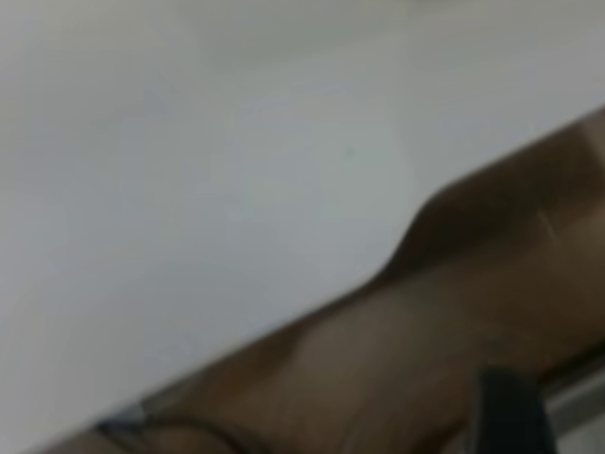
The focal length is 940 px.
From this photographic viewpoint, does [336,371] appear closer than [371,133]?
No

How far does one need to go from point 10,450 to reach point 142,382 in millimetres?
65

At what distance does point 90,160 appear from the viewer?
458 mm

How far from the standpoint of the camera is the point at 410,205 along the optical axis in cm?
45.7

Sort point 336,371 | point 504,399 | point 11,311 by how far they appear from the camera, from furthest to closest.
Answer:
point 336,371
point 11,311
point 504,399

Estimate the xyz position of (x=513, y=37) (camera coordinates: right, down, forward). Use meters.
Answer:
(0.105, -0.095, 0.466)

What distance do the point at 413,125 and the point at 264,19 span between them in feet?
0.30

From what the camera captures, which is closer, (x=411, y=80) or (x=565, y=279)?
(x=411, y=80)

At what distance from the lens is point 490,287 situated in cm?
125.5

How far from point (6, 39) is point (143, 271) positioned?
0.13m

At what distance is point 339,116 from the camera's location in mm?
464

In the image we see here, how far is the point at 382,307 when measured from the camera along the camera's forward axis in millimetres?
1230

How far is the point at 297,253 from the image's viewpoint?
453mm

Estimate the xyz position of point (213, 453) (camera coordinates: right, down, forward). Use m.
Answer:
(-0.111, 0.283, 1.195)

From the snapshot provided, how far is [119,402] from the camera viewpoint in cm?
44.4

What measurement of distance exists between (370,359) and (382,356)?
0.65 inches

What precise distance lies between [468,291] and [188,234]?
84.5 centimetres

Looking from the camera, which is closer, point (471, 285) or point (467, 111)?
point (467, 111)

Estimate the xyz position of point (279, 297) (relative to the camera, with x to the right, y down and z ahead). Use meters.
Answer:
(-0.011, 0.034, 0.450)

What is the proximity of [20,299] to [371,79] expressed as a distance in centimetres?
19.8

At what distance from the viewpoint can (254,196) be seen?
1.497 ft

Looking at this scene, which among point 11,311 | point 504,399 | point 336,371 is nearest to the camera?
point 504,399

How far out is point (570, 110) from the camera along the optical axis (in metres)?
0.45
